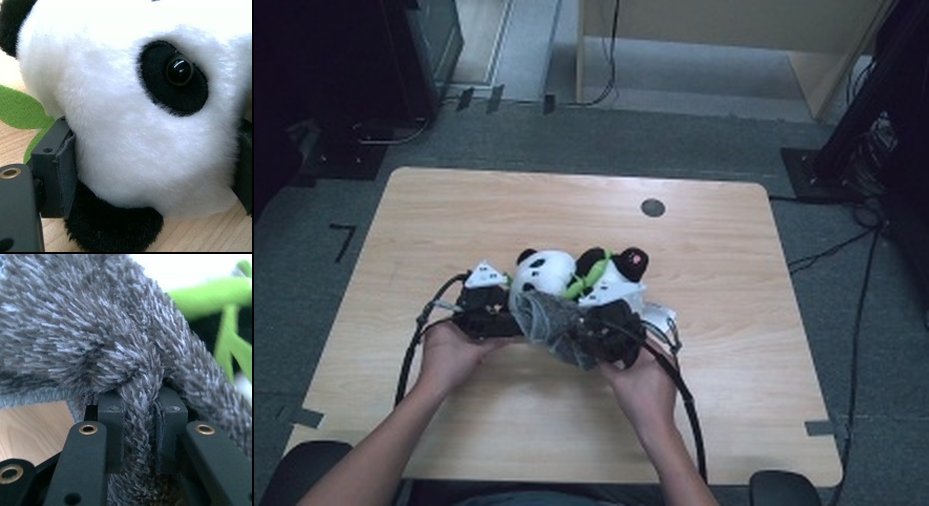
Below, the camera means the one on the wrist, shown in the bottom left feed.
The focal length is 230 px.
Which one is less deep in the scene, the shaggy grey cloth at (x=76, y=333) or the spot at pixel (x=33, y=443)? shaggy grey cloth at (x=76, y=333)
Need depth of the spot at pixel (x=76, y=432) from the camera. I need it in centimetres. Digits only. 6.9
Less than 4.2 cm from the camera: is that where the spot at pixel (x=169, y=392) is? no
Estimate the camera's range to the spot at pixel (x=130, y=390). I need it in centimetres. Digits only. 8.4
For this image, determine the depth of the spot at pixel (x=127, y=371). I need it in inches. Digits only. 3.3
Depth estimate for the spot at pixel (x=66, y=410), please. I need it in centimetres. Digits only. 18.9
